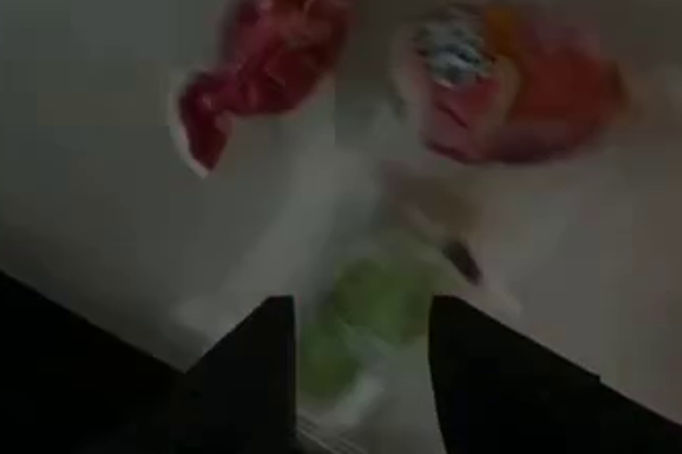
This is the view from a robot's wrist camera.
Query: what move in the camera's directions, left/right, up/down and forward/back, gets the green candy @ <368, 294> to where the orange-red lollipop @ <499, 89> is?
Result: 0.8 inches to the right, 1.7 inches up and 1.3 inches back
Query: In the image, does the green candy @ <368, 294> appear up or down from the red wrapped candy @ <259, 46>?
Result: Down
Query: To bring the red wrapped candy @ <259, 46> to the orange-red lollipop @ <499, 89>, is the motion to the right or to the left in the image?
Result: Right
